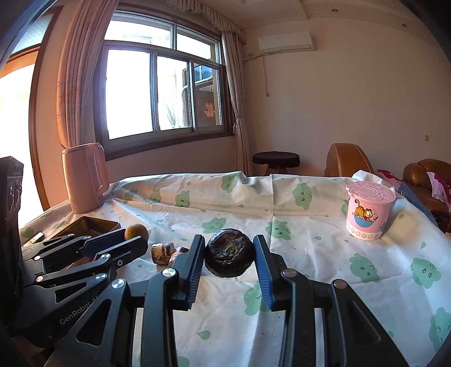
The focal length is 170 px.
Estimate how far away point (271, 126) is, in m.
2.309
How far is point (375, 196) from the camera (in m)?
0.211
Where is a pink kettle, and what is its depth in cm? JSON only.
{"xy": [84, 178], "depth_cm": 40.4}
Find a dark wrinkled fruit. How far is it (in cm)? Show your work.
Location: (230, 252)
Opposite edges: (210, 238), (247, 269)
Size in the image = sqrt((247 - 210)**2 + (269 - 238)**2) = 48 px
True size ~ 3.2 cm
Distance from the camera = focal length * true size / size in the image = 170 * 3.2 / 48 = 11.3 cm
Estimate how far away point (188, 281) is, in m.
0.073
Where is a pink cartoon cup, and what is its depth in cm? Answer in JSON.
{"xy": [368, 214], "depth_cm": 21.4}
